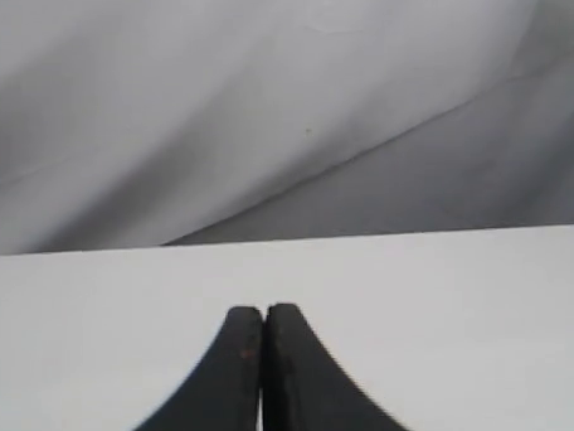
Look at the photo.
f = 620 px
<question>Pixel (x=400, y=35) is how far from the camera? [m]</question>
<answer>0.922 m</answer>
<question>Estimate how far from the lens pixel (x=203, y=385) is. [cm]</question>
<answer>8.8 cm</answer>
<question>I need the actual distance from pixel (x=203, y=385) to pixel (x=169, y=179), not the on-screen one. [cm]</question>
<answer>86.7 cm</answer>
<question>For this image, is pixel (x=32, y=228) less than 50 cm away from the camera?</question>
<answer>No</answer>
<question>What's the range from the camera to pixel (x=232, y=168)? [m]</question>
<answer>0.949 m</answer>
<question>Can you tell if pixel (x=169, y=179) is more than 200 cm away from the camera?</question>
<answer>No</answer>
